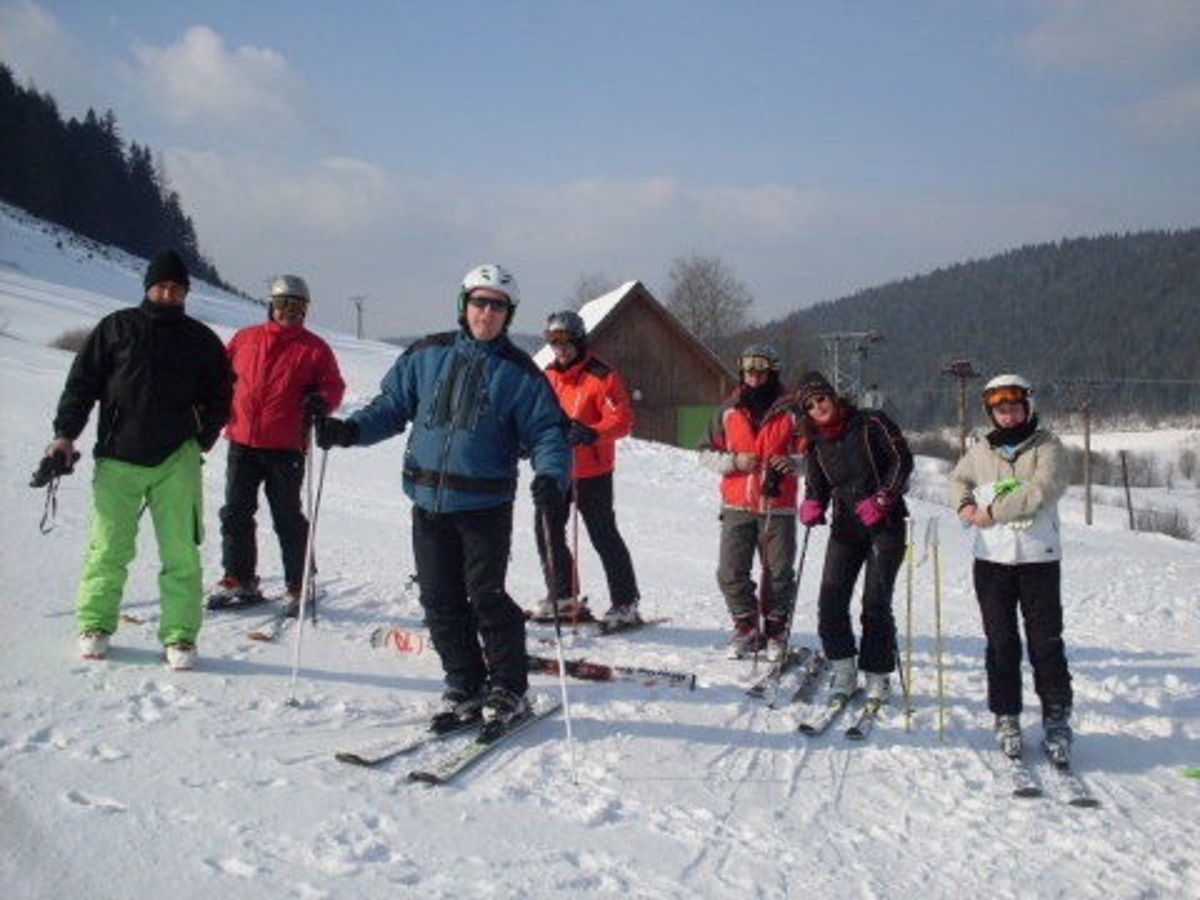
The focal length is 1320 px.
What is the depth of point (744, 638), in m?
7.320
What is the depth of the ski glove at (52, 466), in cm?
575.0
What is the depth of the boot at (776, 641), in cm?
735.0
